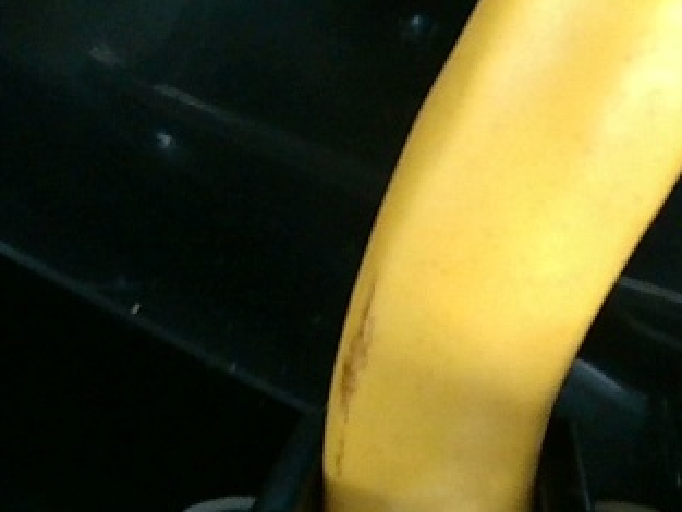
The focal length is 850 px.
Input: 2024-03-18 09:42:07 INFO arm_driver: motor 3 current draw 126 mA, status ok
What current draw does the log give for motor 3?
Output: The log gives a current draw of 126 mA for motor 3.
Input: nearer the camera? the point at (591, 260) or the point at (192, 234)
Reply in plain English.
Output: Weighing the point at (591, 260) against the point at (192, 234) for camera distance, the nearer is the point at (591, 260).
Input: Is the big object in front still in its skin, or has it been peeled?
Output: still in its skin
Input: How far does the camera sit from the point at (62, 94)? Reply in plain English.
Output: The point at (62, 94) sits 210 mm from the camera.
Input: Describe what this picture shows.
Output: A close-up of a yellow banana with a brown mark along one side, against a dark, shiny background.
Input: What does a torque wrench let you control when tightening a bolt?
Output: how much torque is applied
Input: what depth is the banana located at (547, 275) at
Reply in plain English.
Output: Looking through the camera, the banana located at (547, 275) is about 113 mm away.
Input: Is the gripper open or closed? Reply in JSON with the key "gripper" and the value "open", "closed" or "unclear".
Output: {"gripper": "unclear"}
